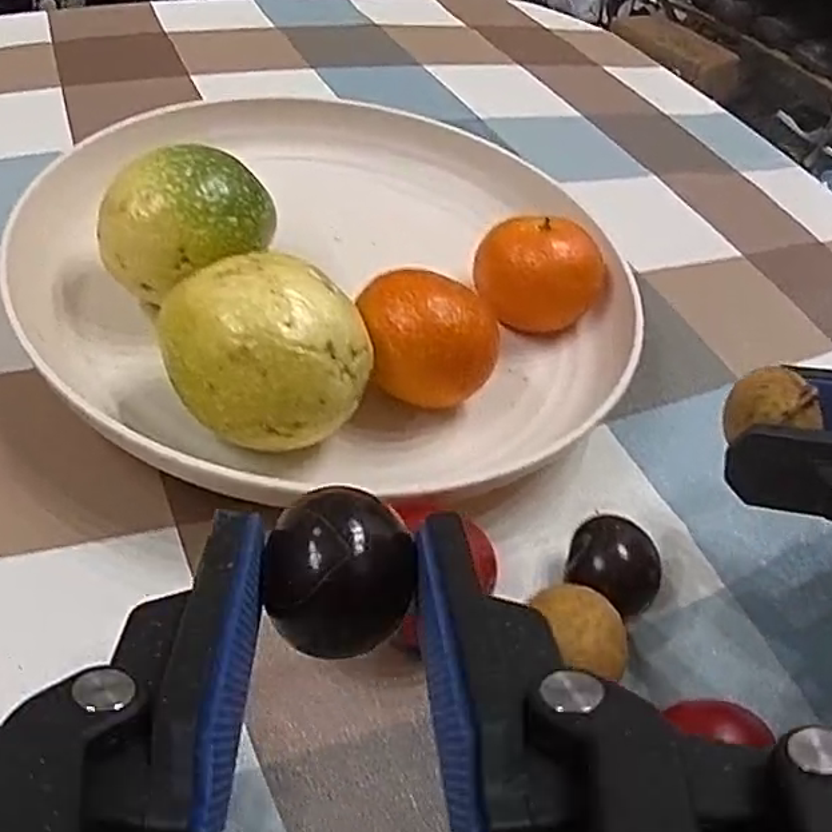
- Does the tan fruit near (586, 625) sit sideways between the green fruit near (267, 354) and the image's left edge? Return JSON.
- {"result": "no"}
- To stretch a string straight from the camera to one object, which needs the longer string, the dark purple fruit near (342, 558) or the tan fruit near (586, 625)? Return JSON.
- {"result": "the tan fruit"}
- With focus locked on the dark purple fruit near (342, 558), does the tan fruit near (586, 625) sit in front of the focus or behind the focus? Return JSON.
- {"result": "behind the focus"}
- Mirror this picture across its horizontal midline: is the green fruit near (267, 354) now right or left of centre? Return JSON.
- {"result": "left"}
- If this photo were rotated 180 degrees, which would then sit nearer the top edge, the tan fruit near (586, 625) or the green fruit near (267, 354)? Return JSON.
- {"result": "the tan fruit"}
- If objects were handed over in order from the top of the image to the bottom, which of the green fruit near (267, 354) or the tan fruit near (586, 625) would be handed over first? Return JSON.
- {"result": "the green fruit"}
